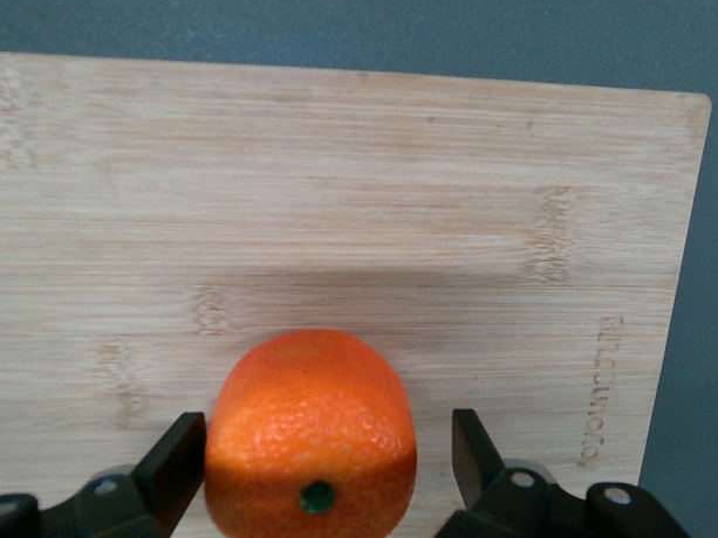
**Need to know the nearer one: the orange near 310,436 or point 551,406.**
The orange near 310,436

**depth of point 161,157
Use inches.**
About 5.9 inches

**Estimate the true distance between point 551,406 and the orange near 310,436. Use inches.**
About 4.5 inches

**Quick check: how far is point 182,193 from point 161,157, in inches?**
About 0.5 inches

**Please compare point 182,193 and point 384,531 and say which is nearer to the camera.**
Point 384,531

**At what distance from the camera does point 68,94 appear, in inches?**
About 5.6 inches

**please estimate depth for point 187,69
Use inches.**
About 5.7 inches

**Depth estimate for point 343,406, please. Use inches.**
About 4.7 inches

